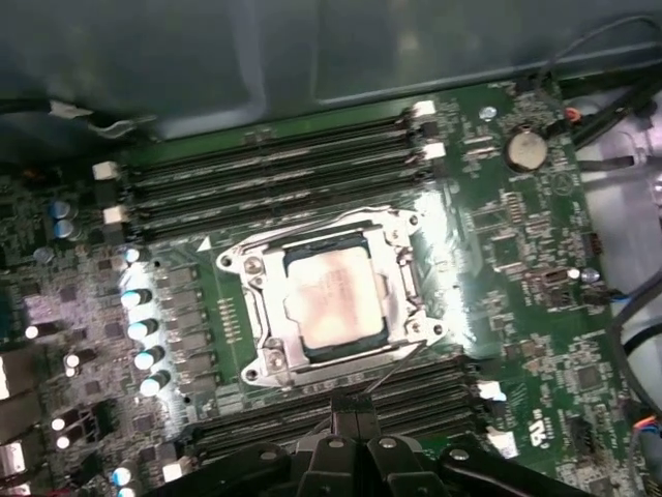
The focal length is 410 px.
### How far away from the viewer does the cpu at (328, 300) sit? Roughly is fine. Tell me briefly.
Its depth is about 19cm.

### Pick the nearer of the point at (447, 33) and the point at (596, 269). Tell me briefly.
It's the point at (447, 33).

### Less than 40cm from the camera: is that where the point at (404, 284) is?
yes

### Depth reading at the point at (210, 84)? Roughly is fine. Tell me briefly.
Roughly 16cm.

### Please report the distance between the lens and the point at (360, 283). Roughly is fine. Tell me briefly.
That's 20cm.

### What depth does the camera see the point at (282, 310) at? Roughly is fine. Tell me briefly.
Approximately 19cm.

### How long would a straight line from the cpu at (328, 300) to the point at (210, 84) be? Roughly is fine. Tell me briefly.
That's roughly 11cm.

